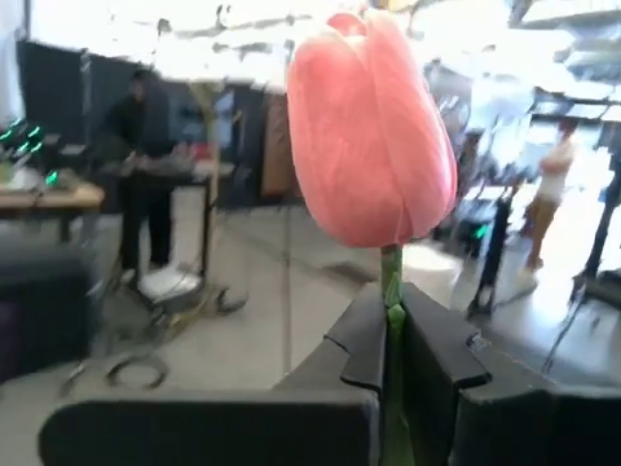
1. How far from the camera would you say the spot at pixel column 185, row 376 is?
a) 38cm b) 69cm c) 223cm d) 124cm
c
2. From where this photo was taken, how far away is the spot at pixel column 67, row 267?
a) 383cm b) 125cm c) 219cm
c
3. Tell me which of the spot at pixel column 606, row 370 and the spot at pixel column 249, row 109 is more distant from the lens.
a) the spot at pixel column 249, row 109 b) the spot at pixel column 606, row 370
a
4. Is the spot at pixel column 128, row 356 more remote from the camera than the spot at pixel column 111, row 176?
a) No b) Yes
a
